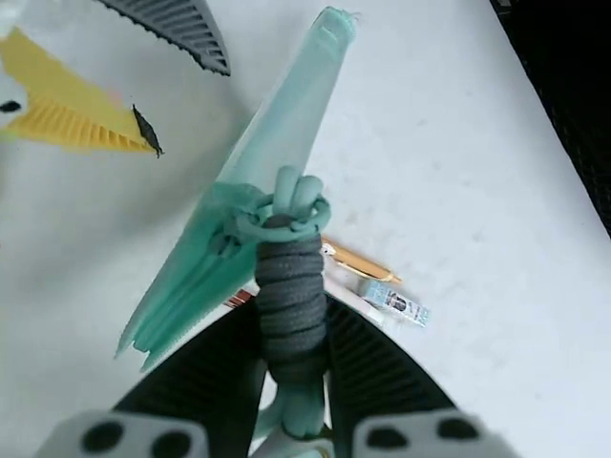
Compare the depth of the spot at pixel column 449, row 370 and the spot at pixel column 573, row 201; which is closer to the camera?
spot at pixel column 449, row 370
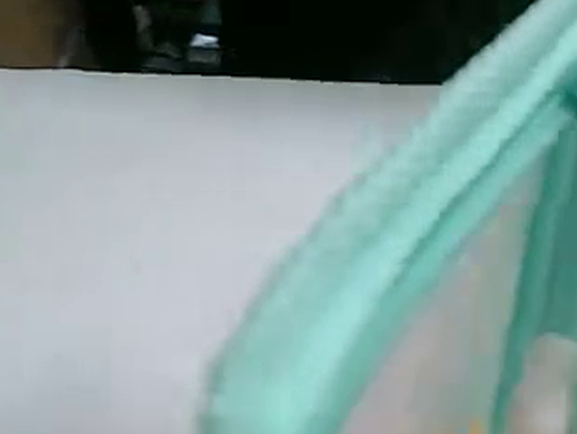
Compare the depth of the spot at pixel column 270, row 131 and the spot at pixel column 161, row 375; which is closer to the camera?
spot at pixel column 161, row 375
